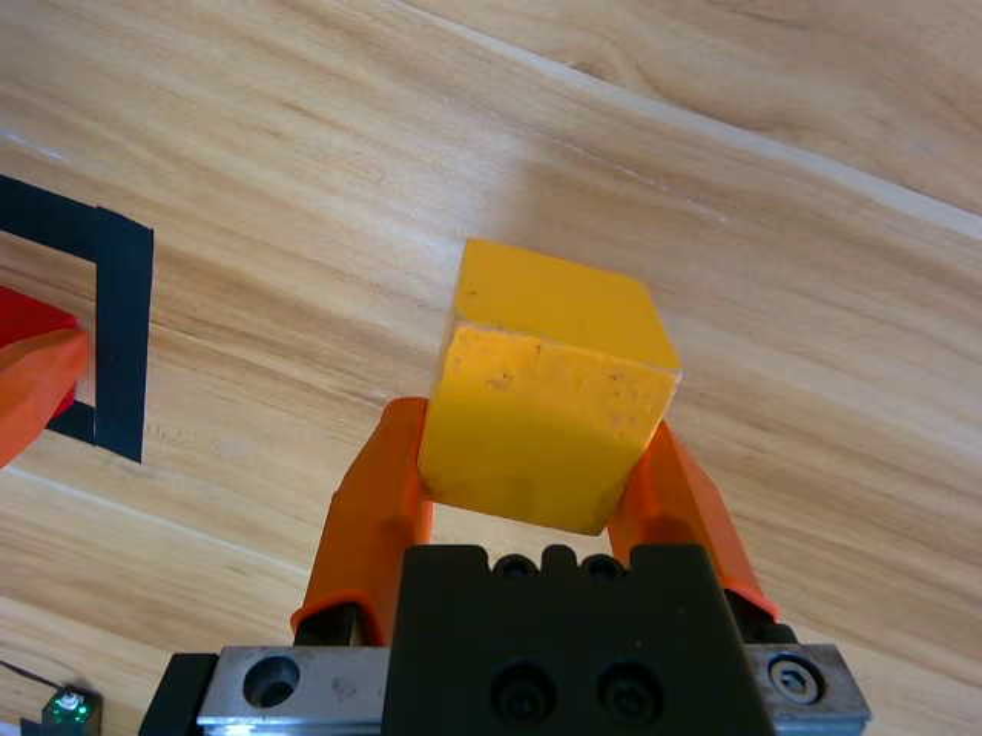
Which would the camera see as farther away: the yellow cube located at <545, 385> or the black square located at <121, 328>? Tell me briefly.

It's the black square.

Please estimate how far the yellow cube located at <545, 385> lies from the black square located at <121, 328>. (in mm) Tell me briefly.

Approximately 181 millimetres.

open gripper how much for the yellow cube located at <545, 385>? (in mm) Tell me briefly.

Somewhere near 42 millimetres.

